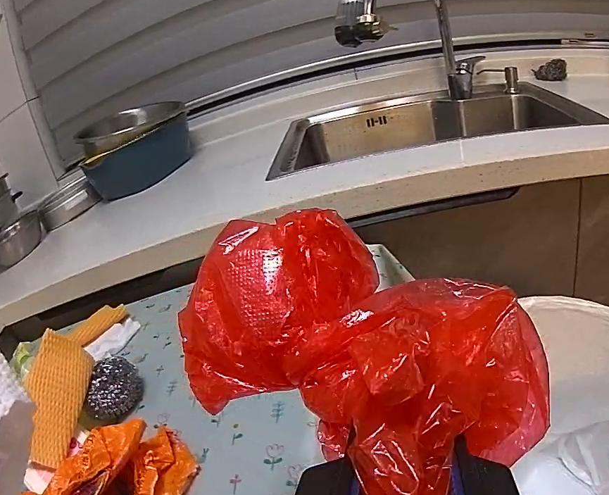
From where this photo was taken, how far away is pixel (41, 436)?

Approximately 33.0 cm.

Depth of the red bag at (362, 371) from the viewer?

Approximately 10.0 cm.

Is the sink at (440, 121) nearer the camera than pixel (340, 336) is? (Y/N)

N.

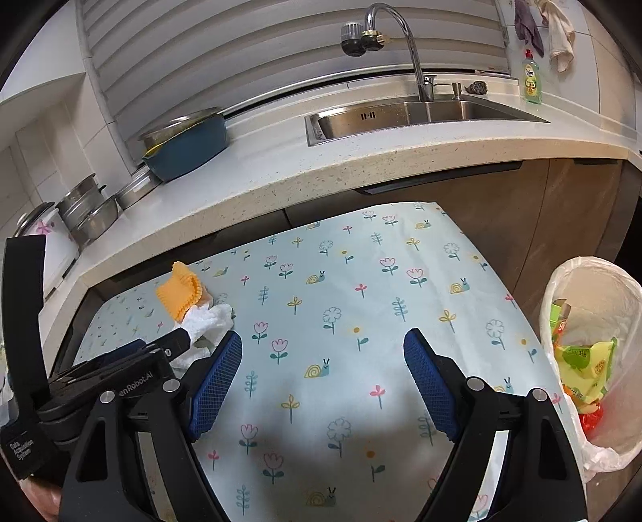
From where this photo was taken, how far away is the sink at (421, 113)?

Approximately 62.9 cm.

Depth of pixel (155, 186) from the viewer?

Approximately 62.1 cm.

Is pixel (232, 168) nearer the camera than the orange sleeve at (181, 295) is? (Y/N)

N.

